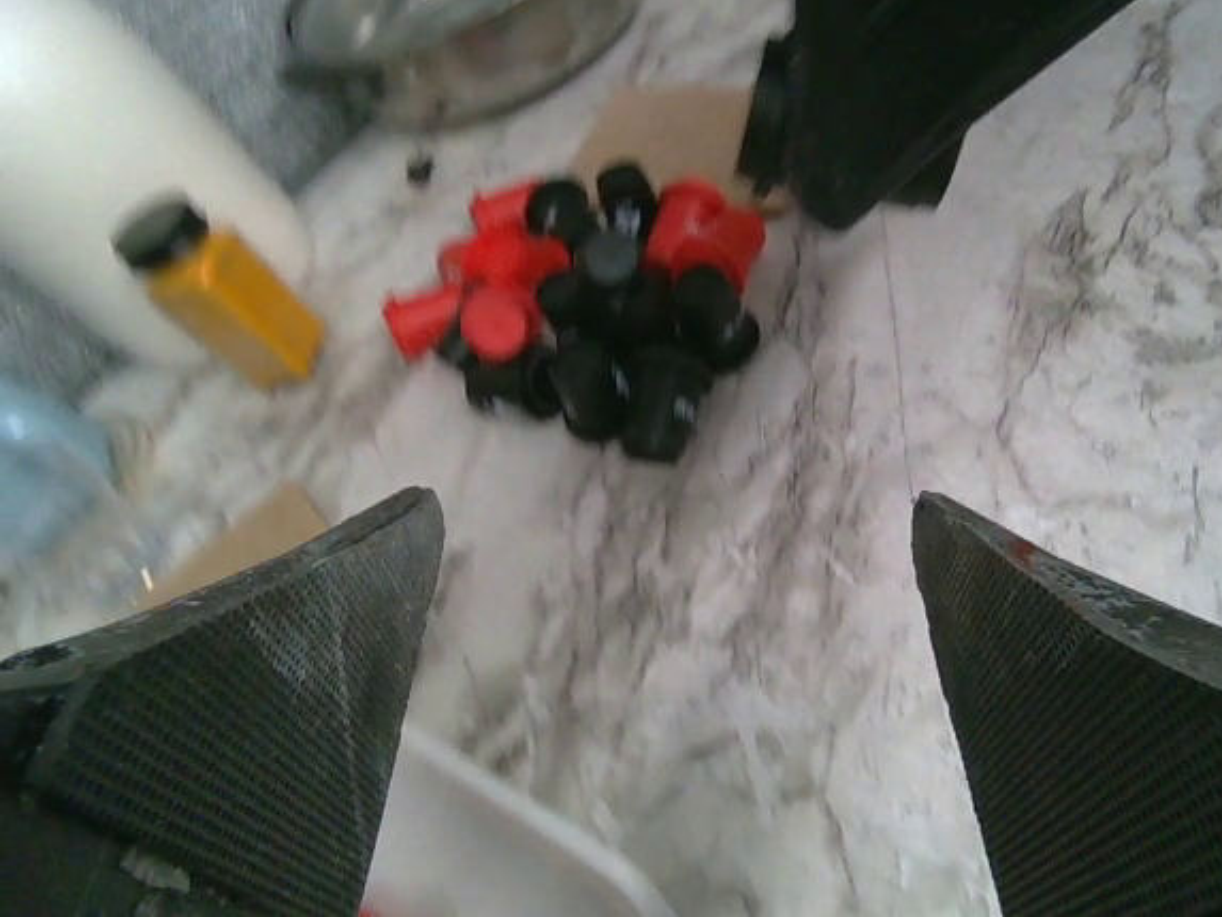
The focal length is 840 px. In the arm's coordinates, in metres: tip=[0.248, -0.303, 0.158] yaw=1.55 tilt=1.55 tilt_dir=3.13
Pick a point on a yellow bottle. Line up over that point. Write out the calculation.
Yellow bottle: pixel (210, 282)
Where the gripper would land: (818, 751)
Gap right in the picture ~ -0.257 m
Gap up in the picture ~ 0.219 m
Picture right, in the arm's axes = (cos(yaw), sin(yaw)) = (cos(1.55), sin(1.55)) = (0.021, 1.000)
Picture up, in the arm's axes = (-sin(yaw), cos(yaw)) = (-1.000, 0.021)
Move = gap right * picture right + gap up * picture up = -0.257 * (0.021, 1.000) + 0.219 * (-1.000, 0.021) = (-0.224, -0.252) m
New position = tip + move = (0.248, -0.303) + (-0.224, -0.252) = (0.024, -0.555) m
Length of the move = sqrt((-0.224)**2 + (-0.252)**2) = 0.337 m
Lined up before the move (within 0.02 m)? 0.337 >= 0.02, so no
